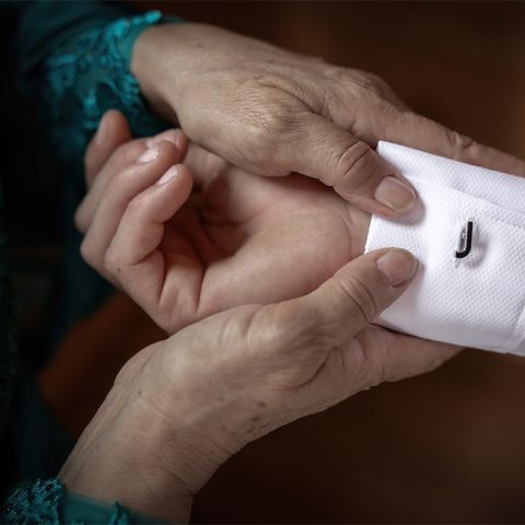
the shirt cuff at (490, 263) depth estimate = 37.3 cm
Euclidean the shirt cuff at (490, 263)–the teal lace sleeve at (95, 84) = 19.8 cm
